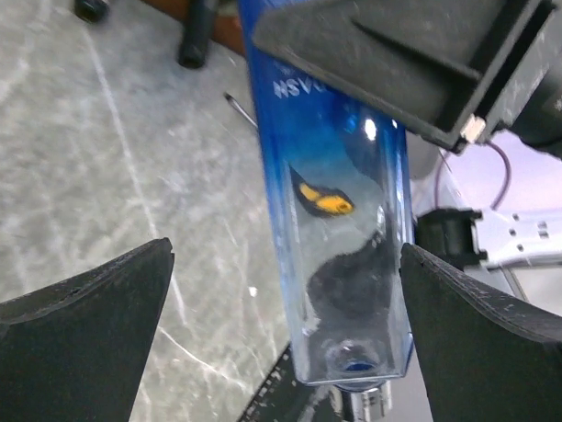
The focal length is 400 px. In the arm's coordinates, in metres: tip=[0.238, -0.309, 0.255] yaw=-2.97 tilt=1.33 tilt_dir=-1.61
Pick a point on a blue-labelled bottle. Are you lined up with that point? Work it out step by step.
Blue-labelled bottle: pixel (332, 143)
Going straight down, the gripper lands at: (96, 302)
Gap right in the picture ~ 0.009 m
Gap up in the picture ~ 0.042 m
Picture right, in the arm's axes = (cos(yaw), sin(yaw)) = (cos(-2.97), sin(-2.97)) = (-0.985, -0.171)
Picture up, in the arm's axes = (-sin(yaw), cos(yaw)) = (0.171, -0.985)
Move = gap right * picture right + gap up * picture up = 0.009 * (-0.985, -0.171) + 0.042 * (0.171, -0.985) = (-0.002, -0.043) m
Goal = tip + move = (0.238, -0.309) + (-0.002, -0.043) = (0.236, -0.352) m
Length of the move = sqrt((-0.002)**2 + (-0.043)**2) = 0.043 m
Lined up (within 0.02 m)? 0.043 >= 0.02, so no
